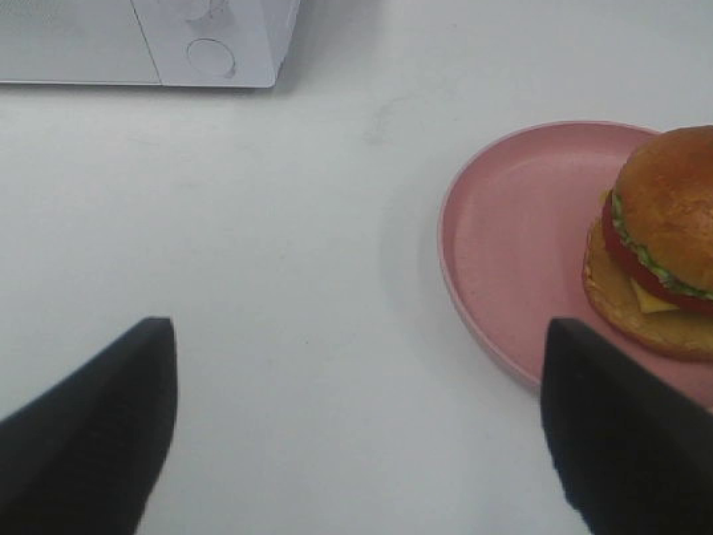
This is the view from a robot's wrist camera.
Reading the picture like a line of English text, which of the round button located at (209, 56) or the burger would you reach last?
the burger
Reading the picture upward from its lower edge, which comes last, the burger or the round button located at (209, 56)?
the round button
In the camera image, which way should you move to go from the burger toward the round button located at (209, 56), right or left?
left
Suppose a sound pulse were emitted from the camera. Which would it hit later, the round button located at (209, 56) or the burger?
the round button
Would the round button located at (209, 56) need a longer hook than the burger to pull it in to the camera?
yes
